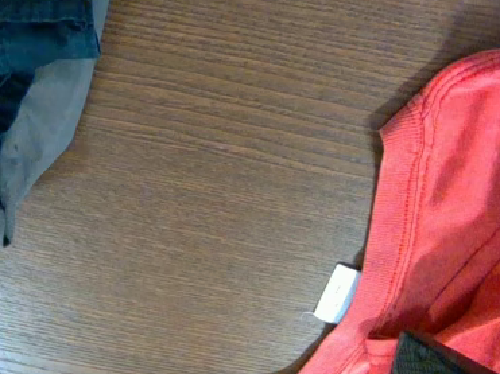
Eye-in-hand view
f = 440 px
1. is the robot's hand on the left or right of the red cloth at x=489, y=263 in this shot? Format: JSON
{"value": "left"}
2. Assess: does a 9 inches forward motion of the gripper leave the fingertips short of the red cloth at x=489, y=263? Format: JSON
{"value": false}
